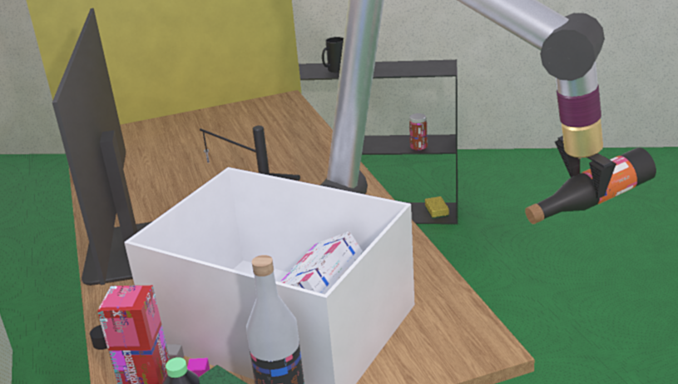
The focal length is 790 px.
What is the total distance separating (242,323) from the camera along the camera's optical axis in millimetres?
1301

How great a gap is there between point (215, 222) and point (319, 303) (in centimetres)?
45.2

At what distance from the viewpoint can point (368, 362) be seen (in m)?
1.36

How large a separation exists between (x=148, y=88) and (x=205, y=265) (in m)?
1.23

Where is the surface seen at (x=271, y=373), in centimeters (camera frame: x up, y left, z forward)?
(-26.9, 10.0, 117.8)

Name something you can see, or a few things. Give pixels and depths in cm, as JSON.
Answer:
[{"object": "bottle", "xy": [273, 335], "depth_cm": 114.8}, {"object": "monitor", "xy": [96, 157], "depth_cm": 153.5}, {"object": "box", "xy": [135, 337], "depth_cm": 126.2}]

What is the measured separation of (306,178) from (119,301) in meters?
0.81

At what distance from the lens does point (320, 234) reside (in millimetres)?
1534

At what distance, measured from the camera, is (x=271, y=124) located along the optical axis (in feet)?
7.58

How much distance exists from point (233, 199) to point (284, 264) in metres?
0.17

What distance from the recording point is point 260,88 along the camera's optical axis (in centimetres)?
249.6

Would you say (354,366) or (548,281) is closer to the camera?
(354,366)

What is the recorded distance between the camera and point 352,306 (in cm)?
126.0

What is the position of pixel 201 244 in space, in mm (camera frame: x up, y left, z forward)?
(-102, 267, 1542)

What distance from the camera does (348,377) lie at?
50.98 inches

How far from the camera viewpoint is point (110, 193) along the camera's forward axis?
163.3 cm

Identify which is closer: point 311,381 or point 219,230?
point 311,381

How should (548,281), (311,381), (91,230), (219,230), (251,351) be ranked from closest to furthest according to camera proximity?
(251,351) < (311,381) < (91,230) < (219,230) < (548,281)
